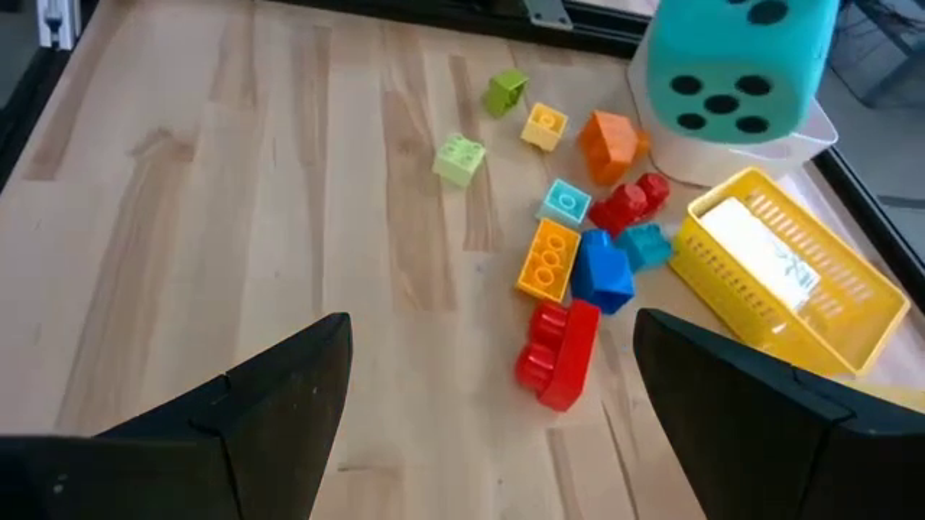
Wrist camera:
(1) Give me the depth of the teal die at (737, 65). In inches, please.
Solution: 9.1 in
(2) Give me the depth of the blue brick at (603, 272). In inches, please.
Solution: 12.7 in
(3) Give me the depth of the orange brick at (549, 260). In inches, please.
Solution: 13.2 in
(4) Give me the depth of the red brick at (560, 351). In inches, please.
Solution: 11.3 in
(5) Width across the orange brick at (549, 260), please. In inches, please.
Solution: 1.3 in
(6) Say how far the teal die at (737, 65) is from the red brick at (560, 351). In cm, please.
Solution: 18.0 cm
